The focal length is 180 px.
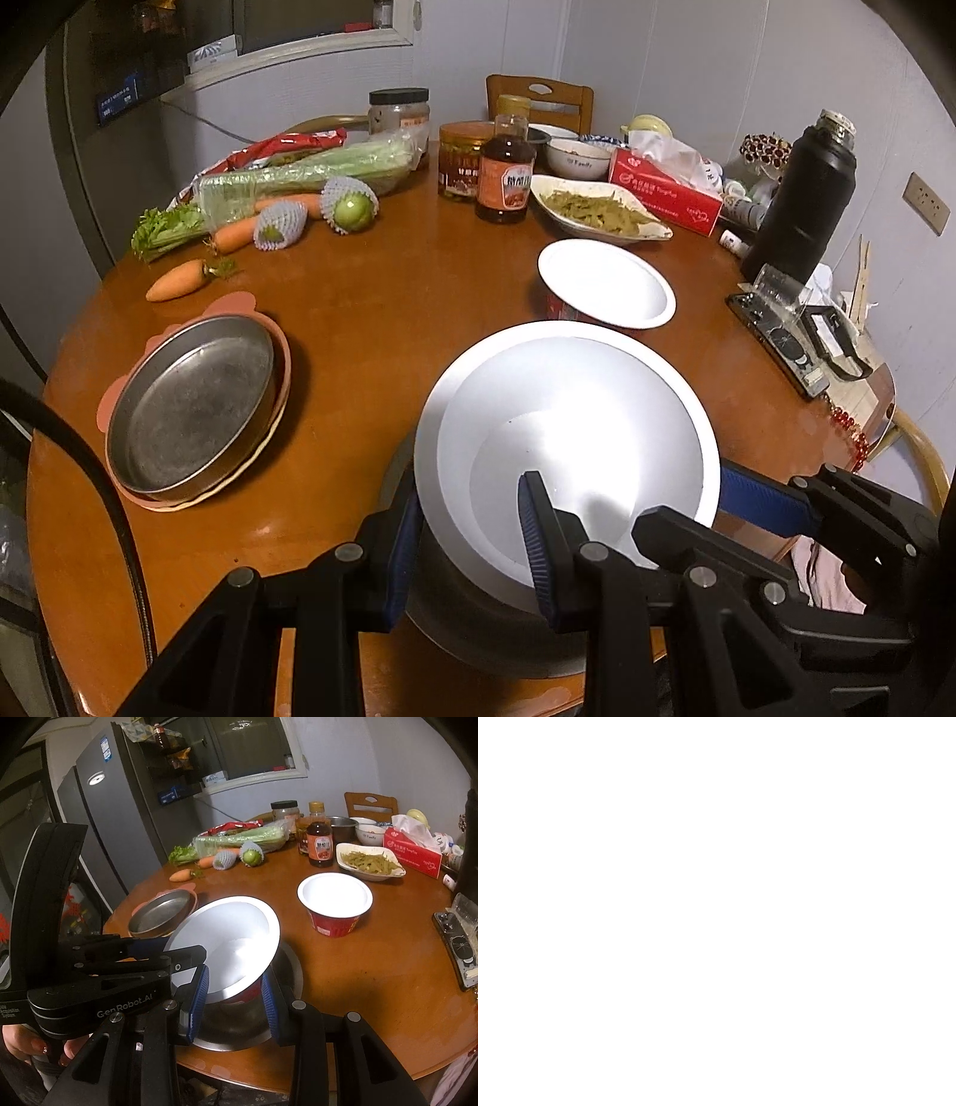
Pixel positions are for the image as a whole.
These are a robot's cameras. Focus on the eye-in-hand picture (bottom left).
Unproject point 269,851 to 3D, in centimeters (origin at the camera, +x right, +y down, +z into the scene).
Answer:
(9.8, -20.4, 50.4)

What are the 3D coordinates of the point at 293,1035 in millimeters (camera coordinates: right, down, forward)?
(24, 47, 64)

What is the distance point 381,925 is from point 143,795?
1.190m

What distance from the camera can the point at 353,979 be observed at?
0.180 m

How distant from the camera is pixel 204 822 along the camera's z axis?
4.590 ft

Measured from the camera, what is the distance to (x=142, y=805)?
792 mm

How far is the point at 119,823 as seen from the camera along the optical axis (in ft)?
2.770

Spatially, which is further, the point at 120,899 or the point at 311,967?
the point at 120,899

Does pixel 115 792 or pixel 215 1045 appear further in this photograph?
pixel 115 792

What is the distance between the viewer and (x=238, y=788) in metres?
1.161

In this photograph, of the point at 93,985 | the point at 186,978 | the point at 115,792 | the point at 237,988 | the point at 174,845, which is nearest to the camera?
the point at 93,985

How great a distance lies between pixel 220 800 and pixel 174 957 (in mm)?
1507

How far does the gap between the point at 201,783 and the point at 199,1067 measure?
165.5 centimetres

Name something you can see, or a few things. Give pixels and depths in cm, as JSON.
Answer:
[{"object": "steel pan", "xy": [161, 914], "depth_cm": 35.1}, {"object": "steel bowl", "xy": [288, 971], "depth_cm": 17.2}]

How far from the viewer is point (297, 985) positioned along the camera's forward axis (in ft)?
0.506

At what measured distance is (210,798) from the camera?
125.4 centimetres

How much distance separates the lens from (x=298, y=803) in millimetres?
1132

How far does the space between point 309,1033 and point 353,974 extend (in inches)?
6.79
